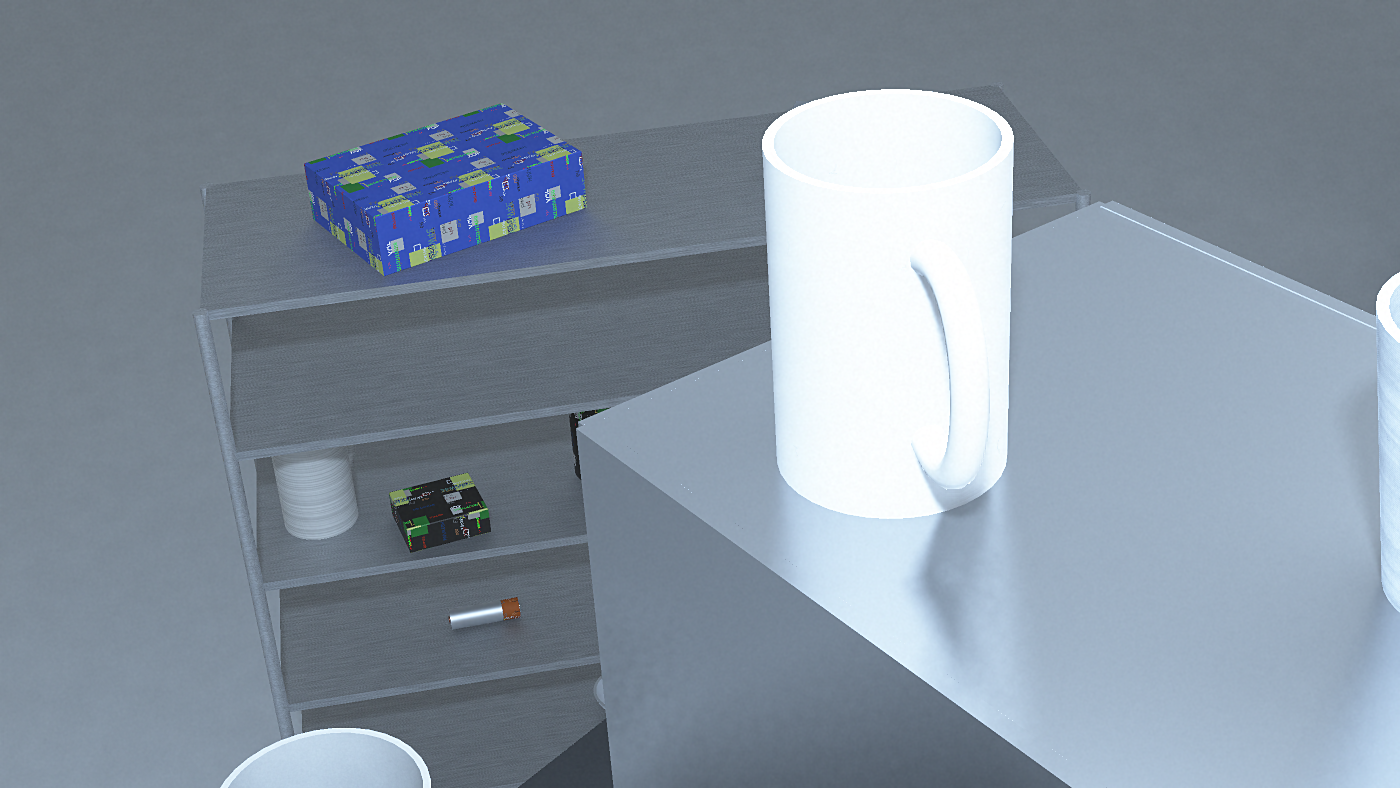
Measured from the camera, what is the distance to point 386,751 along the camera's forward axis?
0.844 metres

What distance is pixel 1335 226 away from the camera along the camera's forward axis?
3.379 metres

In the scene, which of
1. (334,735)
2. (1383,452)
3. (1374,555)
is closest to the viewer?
(1383,452)

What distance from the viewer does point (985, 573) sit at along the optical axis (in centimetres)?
55.9

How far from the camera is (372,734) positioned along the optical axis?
0.845 metres

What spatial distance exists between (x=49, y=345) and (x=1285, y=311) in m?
2.883

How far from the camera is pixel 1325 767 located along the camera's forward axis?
1.596ft

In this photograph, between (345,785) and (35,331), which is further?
(35,331)

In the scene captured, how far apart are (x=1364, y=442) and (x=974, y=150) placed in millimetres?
142

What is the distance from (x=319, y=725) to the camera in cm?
221.3

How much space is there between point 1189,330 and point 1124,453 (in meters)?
0.076

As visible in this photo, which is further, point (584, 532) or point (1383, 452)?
point (584, 532)

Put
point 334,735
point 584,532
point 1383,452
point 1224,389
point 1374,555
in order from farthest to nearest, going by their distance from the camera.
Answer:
point 584,532
point 334,735
point 1224,389
point 1374,555
point 1383,452

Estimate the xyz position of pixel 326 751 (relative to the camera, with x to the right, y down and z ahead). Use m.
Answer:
(-0.152, 0.145, 0.851)

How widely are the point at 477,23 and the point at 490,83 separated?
335mm

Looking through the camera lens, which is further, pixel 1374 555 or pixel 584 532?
pixel 584 532

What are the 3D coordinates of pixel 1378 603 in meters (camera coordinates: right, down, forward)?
(0.174, 0.054, 0.538)

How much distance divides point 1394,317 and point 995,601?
0.123m

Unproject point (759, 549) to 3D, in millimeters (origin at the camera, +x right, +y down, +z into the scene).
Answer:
(16, 43, 573)

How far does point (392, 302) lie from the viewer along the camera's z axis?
2094mm

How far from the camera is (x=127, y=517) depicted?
112.40 inches

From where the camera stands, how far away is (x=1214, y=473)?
23.35 inches

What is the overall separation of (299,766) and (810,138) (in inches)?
15.59
